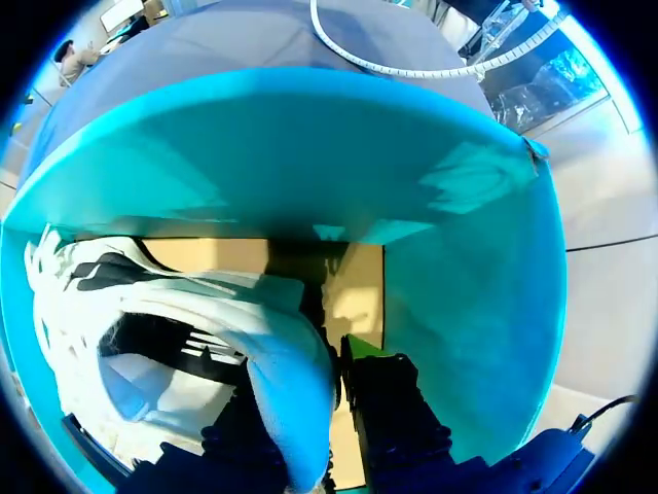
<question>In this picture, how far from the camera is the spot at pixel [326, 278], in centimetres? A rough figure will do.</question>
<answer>~16 centimetres</answer>
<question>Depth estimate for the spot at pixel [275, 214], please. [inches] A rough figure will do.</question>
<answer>~4 inches</answer>
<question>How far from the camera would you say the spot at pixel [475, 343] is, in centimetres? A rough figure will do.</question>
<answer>~6 centimetres</answer>
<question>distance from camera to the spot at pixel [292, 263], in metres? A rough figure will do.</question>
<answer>~0.16 metres</answer>
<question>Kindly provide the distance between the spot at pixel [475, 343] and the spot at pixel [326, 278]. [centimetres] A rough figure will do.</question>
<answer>~11 centimetres</answer>
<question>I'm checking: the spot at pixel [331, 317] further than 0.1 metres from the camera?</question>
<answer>yes</answer>
